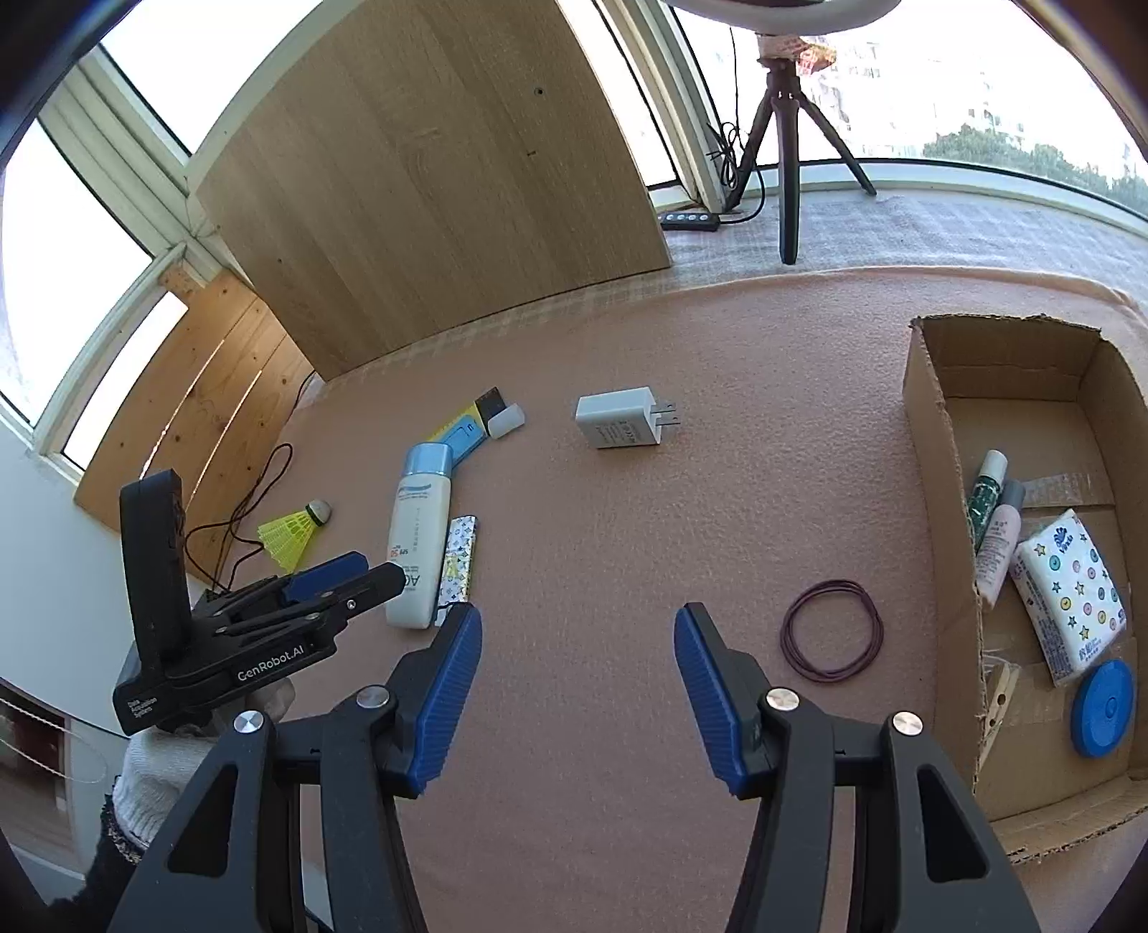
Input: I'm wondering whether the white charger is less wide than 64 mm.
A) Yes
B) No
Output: A)
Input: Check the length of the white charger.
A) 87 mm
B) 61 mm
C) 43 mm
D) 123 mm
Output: B)
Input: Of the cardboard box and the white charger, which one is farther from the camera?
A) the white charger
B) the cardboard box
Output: A)
